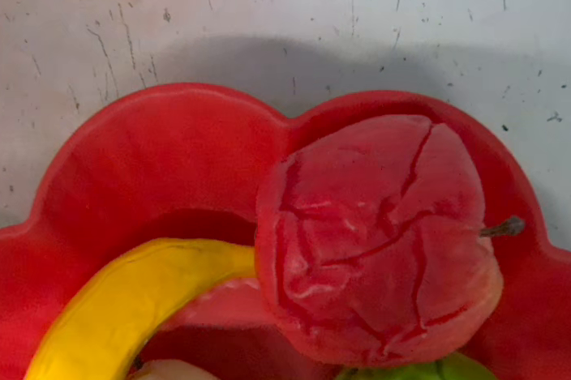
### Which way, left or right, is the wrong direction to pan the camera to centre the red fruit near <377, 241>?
Left

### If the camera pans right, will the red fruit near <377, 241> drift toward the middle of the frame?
Yes

